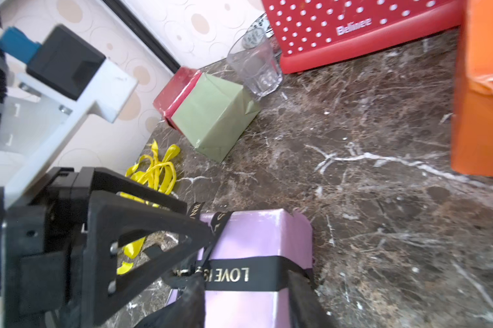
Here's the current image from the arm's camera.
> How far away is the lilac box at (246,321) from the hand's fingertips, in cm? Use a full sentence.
The separation between the fingertips and the lilac box at (246,321) measures 10.5 cm.
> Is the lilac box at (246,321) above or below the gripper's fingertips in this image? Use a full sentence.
In the image, the lilac box at (246,321) is below the gripper's fingertips.
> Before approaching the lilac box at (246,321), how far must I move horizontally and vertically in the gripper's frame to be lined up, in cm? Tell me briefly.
Shift 0.1 cm to the left and 9.6 cm down.
